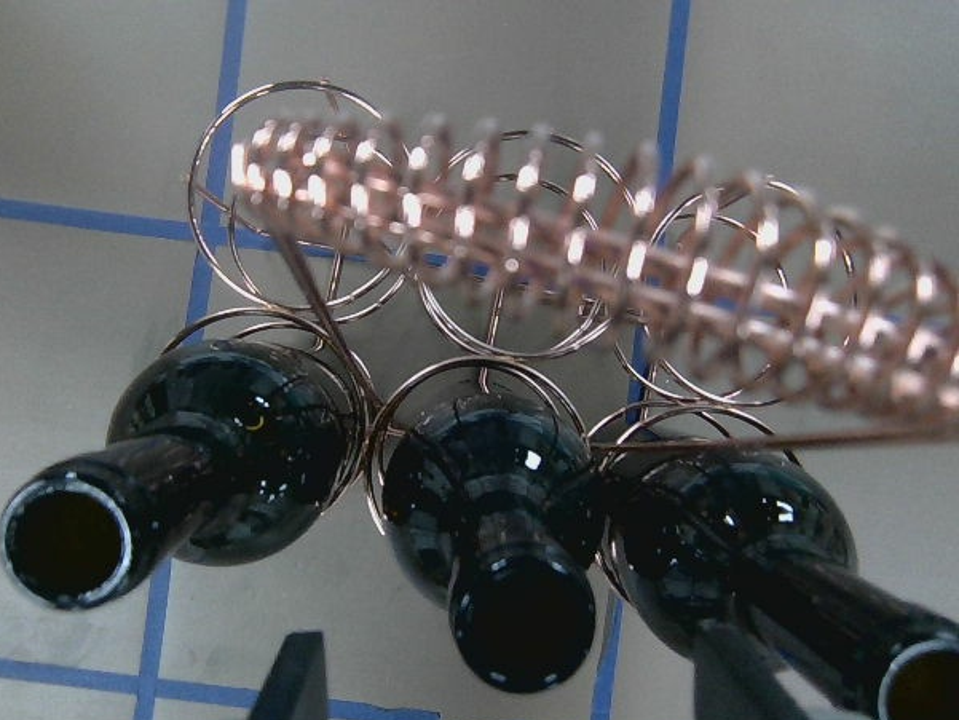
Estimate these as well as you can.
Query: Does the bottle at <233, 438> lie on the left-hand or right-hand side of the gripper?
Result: left
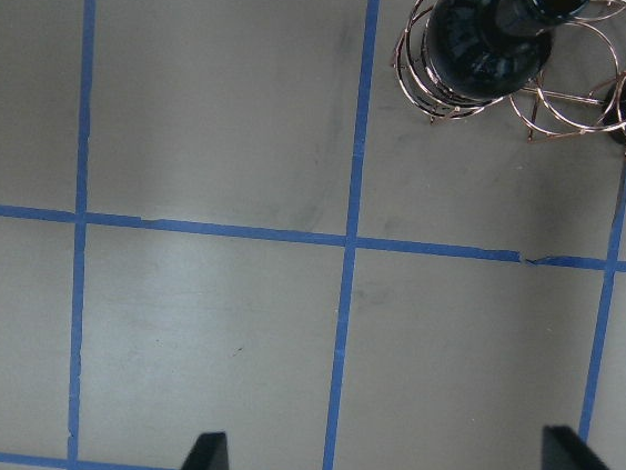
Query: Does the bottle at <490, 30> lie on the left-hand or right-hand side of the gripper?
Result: right
